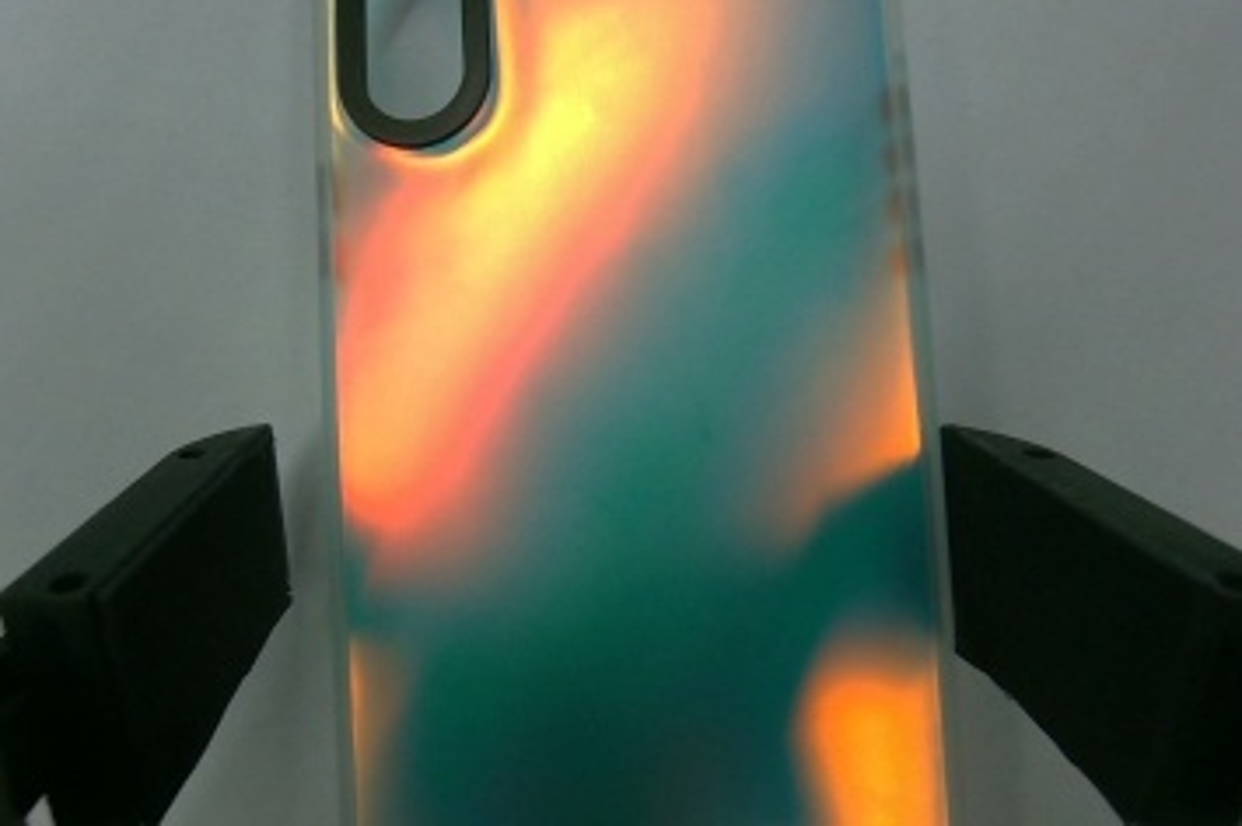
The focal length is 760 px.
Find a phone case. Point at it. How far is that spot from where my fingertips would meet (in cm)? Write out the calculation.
Where the fingertips would meet: pixel (603, 456), depth: about 11.4 cm
Phone case: pixel (638, 554), depth: about 8.5 cm
Ahead = object depth - fingertip depth = 8.5 - 11.4 = -2.9 cm
Right of the fingertips: about 0.2 cm
Down from the fingertips: about 0.9 cm
Straight-line distance = sqrt(ahead^2 + right^2 + down^2) = sqrt((-2.9)^2 + 0.2^2 + 0.9^2) = 3.0 cm
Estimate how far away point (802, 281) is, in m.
0.087
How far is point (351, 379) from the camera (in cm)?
9.0
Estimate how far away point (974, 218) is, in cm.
10.3
